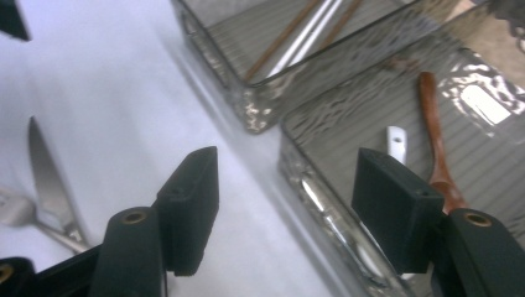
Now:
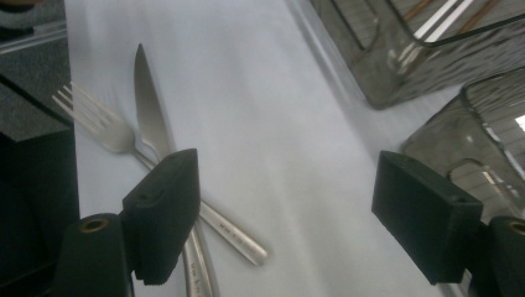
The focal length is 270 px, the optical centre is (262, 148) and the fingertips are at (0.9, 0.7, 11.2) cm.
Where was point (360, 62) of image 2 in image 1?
[229, 98]
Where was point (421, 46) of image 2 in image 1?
[250, 87]
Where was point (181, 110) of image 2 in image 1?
[79, 171]
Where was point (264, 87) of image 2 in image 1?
[155, 134]
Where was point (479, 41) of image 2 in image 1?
[304, 71]
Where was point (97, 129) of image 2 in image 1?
out of view
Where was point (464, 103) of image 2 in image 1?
[287, 136]
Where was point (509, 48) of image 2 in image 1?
[343, 66]
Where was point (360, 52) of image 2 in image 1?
[225, 91]
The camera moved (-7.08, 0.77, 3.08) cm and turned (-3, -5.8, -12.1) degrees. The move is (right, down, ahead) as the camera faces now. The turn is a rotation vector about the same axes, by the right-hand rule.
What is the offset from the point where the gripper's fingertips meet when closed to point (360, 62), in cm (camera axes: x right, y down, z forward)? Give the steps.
Same point in image 1: (229, 98)
Lens distortion: small
Corrected for the turn = (229, 98) rotated by (3, 5.8, 12.1) degrees = (269, 81)
Disparity in x = 269 - 360 = -91 px
Pixels from centre = 269 - 262 = 7 px
Depth = (focal length × move right - pixels from centre × move ahead) / disparity = (270 × (-7.08) - 7 × 3.08) / (-91) = (-1911.6 - 21.56) / (-91) = -1933.16 / (-91) = 21.2 cm
Right of the camera = (x - centre x) × depth / focal length = (360 - 262) × 21.2 / 270 = 7.7 cm
Down from the camera = (y - centre y) × depth / focal length = (62 - 148) × 21.2 / 270 = -6.8 cm
From the fingertips = (right, down, depth) - fingertips = (7.7, -6.8, 21.2) - (0.9, 0.7, 11.2) = (6.8, -7.5, 10.0) cm
Is that point where the fingertips would close? no
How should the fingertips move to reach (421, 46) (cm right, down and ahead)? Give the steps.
Same point in image 1: (250, 87)
Lens distortion: small
Corrected for the turn = (250, 87) rotated by (3, 5.8, 12.1) degrees = (292, 74)
Disparity in x = 292 - 421 = -129 px
Pixels from centre = 292 - 262 = 30 px
Depth = (focal length × move right - pixels from centre × move ahead) / disparity = (270 × (-7.08) - 30 × 3.08) / (-129) = (-1911.6 - 92.4) / (-129) = -2004 / (-129) = 15.5 cm
Right of the camera ≈ 9.3 cm
Down from the camera ≈ -5.9 cm
From the fingertips = (right, down, depth) - fingertips = (9.3, -5.9, 15.5) - (0.9, 0.7, 11.2) = (8.4, -6.6, 4.3) cm
Is that point where the fingertips would close? no
